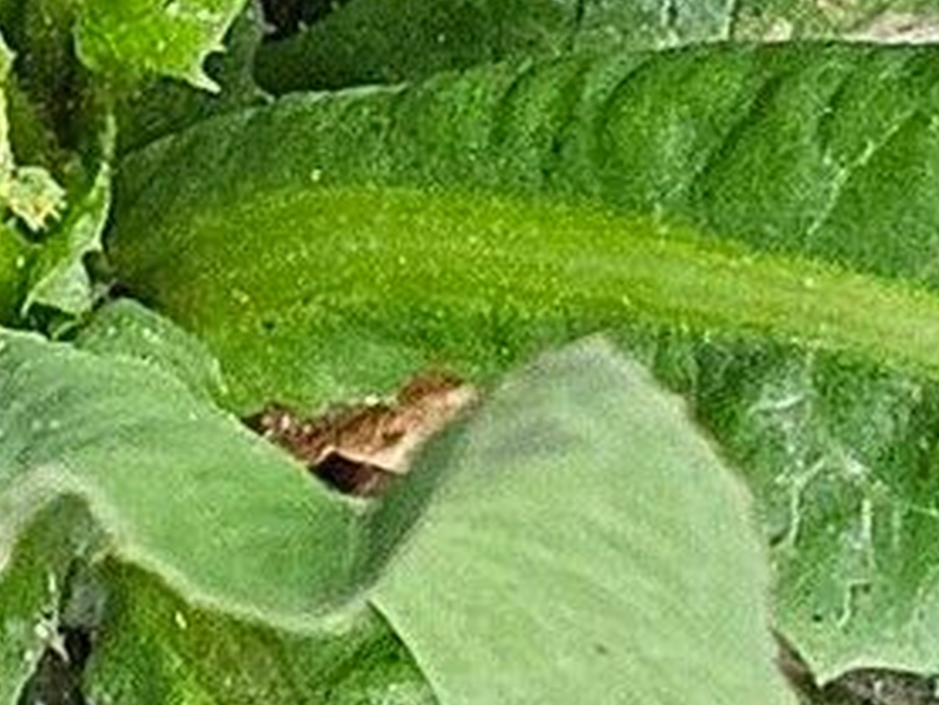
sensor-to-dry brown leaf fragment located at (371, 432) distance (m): 0.53
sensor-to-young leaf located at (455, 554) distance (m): 0.36
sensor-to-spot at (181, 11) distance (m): 0.51
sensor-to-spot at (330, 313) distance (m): 0.50
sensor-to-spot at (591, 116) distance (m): 0.48
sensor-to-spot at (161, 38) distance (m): 0.51
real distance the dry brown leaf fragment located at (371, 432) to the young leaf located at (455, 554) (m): 0.16
